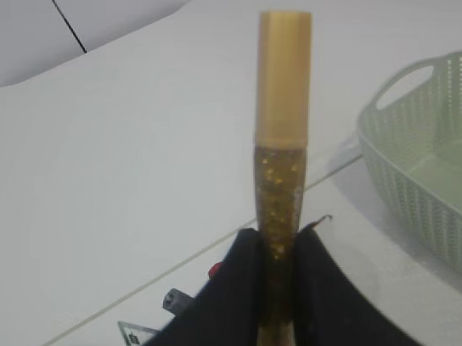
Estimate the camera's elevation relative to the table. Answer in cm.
31.1

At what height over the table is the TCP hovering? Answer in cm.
20.8

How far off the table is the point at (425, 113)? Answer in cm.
4.9

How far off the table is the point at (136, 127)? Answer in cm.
0.0

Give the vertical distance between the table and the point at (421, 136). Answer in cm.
2.8

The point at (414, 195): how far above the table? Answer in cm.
7.8

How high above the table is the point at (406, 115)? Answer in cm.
5.9

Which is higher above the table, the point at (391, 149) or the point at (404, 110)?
point at (404, 110)

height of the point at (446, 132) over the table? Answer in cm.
1.8

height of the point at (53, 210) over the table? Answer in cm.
0.0

